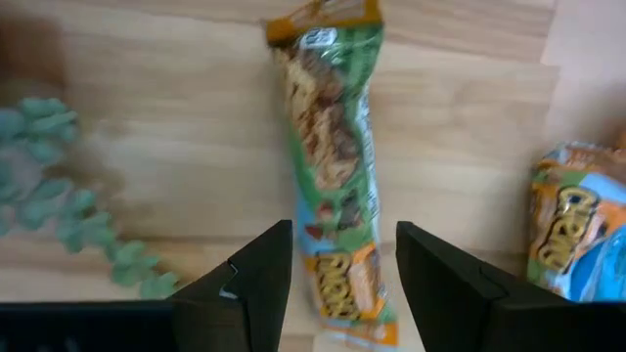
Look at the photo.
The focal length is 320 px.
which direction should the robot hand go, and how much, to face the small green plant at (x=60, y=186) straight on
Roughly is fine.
10 centimetres to the left / 1 centimetre up
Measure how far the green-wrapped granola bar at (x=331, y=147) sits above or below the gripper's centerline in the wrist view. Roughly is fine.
3 centimetres up
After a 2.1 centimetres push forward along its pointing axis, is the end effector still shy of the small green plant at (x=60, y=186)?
no
